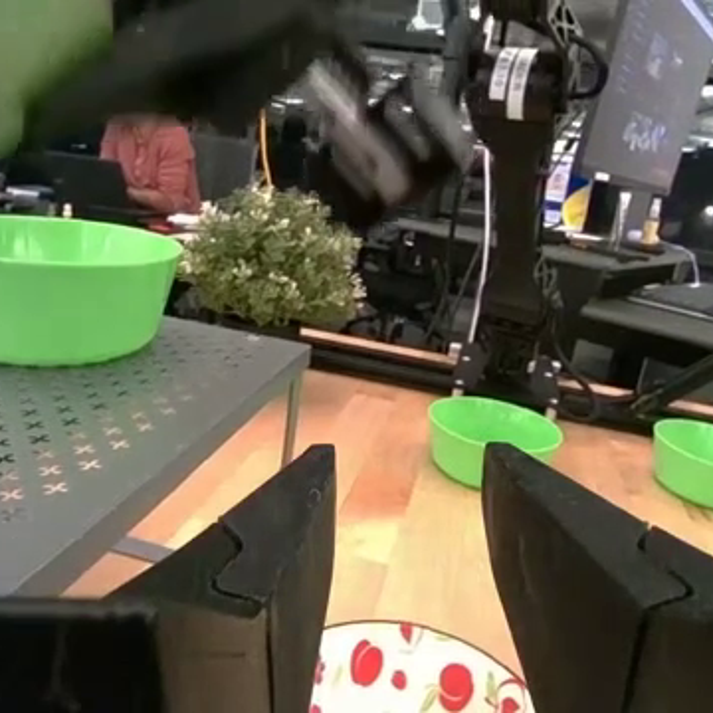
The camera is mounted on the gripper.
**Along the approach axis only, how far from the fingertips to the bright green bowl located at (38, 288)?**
16.8 centimetres.

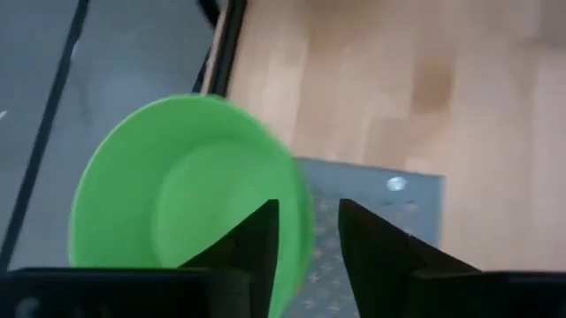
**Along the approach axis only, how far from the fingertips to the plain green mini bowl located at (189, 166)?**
5.7 centimetres.

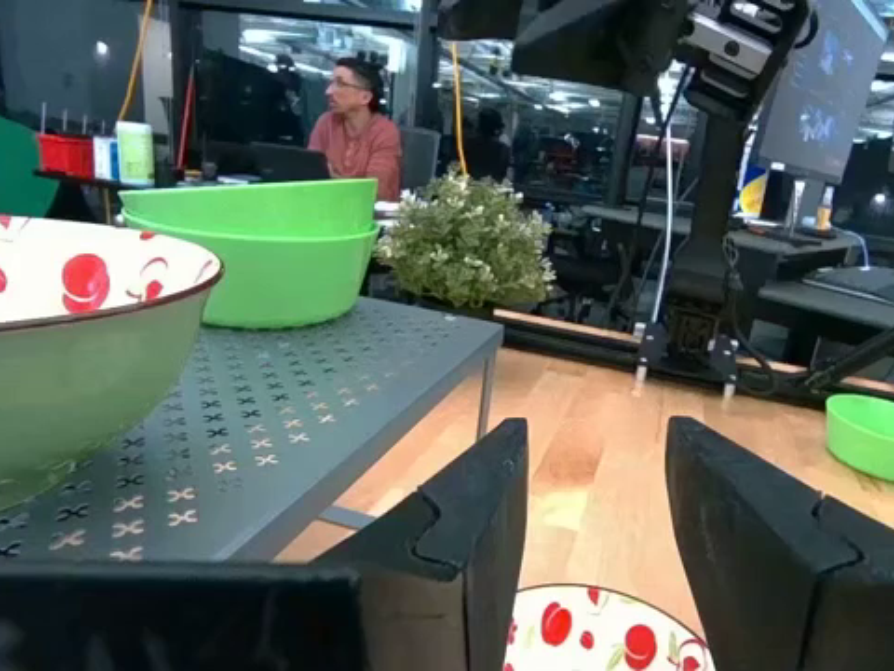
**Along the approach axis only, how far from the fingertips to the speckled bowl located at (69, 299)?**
12.3 centimetres.

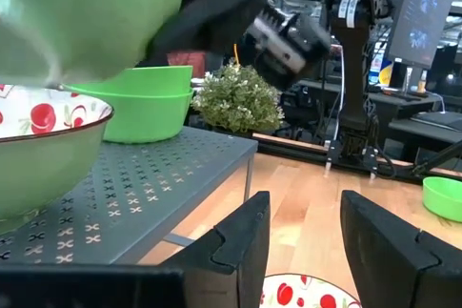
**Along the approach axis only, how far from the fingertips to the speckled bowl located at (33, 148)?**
3.1 centimetres.

